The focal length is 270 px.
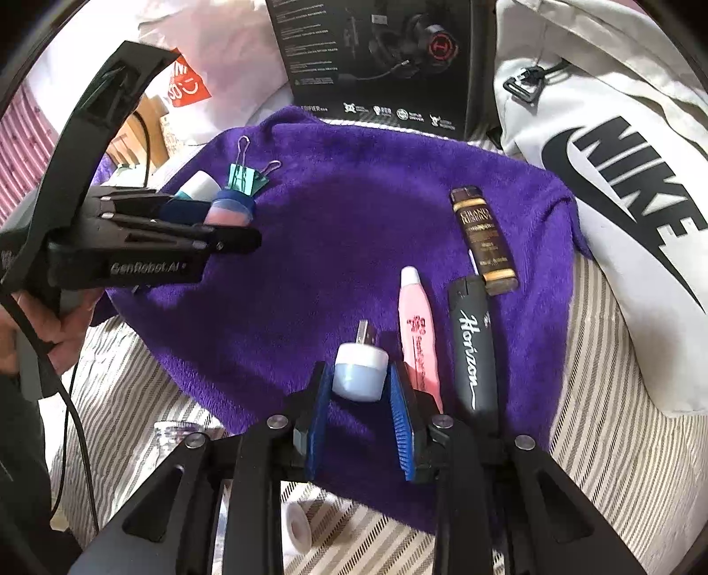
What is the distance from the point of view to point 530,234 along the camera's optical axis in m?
0.137

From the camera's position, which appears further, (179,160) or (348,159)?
(179,160)

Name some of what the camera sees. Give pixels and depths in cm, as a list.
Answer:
- brown bottle (482,241): 14.5 cm
- black Horizon stick (471,349): 11.5 cm
- pink tube (418,336): 12.4 cm

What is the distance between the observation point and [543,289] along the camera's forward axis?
11.4cm

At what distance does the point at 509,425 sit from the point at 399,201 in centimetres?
15.5

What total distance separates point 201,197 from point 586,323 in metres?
0.297

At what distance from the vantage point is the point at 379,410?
0.395ft

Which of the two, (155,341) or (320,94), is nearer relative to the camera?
(155,341)

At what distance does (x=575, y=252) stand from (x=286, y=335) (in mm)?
205

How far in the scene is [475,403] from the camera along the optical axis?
104 mm

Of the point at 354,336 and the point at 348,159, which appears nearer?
the point at 354,336

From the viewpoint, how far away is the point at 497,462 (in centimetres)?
6.0

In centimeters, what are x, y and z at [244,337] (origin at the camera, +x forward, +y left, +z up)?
(14.9, 6.8, -2.1)

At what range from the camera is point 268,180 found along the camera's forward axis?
0.215 meters

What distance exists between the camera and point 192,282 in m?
0.114

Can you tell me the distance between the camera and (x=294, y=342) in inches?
5.66

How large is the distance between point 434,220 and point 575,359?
126mm

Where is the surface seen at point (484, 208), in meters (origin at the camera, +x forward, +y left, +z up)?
(0.155, -0.080, 0.060)
